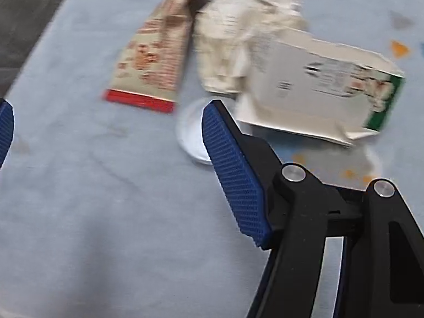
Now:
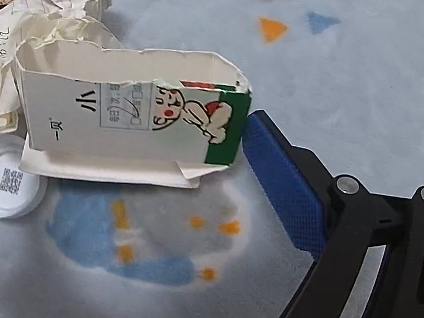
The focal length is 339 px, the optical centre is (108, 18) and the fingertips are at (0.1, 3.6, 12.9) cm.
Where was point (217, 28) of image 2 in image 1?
[366, 42]
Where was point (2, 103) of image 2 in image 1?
[235, 68]
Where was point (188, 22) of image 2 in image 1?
[348, 35]
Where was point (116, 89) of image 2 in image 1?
[334, 63]
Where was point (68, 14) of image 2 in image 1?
[282, 11]
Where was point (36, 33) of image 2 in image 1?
[257, 21]
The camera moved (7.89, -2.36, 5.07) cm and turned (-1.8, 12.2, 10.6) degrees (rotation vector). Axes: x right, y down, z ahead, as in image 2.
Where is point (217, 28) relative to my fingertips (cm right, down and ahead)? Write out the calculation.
In image 1: (366, 42)
Lens distortion: too large to triangulate
Estimated depth ≈ 16.5 cm
Right of the camera ≈ 5.5 cm
Down from the camera ≈ 0.5 cm
Offset = (right, down, depth) − fingertips = (5.5, 0.5, 16.5) − (0.1, 3.6, 12.9) = (5.4, -3.1, 3.6) cm
Would closing now pinch that exact spot? no
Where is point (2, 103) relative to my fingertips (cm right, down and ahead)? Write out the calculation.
In image 1: (235, 68)
Lens distortion: too large to triangulate
Estimated depth ≈ 13.7 cm
Right of the camera ≈ -4.6 cm
Down from the camera ≈ 3.6 cm
Offset = (right, down, depth) − fingertips = (-4.6, 3.6, 13.7) − (0.1, 3.6, 12.9) = (-4.7, 0.0, 0.8) cm
Would closing now pinch that exact spot? maybe
